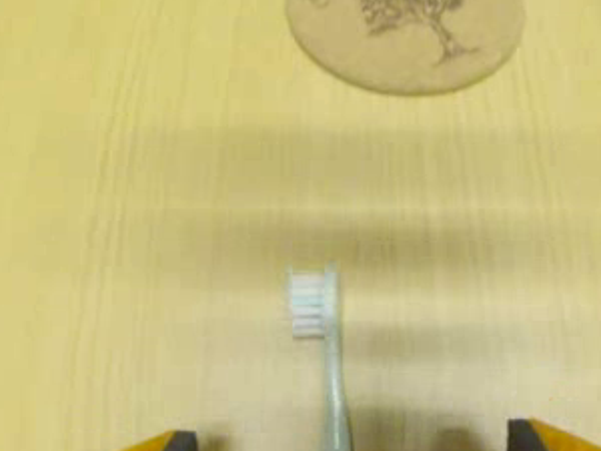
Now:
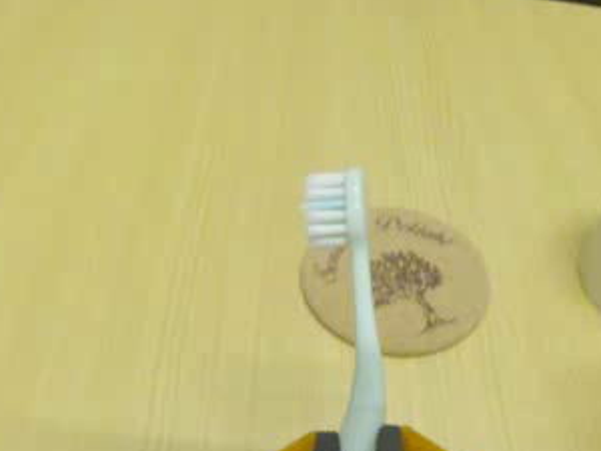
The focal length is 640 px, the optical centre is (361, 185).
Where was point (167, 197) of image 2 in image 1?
out of view
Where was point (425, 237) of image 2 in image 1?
out of view
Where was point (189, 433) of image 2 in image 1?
[117, 205]
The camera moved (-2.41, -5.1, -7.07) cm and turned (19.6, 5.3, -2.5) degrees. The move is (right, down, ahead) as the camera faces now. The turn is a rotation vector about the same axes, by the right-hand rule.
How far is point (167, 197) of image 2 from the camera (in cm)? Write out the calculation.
In image 1: out of view, so can't triangulate
Depth by eye: about 34.5 cm
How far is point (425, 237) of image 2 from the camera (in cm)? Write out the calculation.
In image 1: out of view, so can't triangulate
Depth by eye: about 34.5 cm
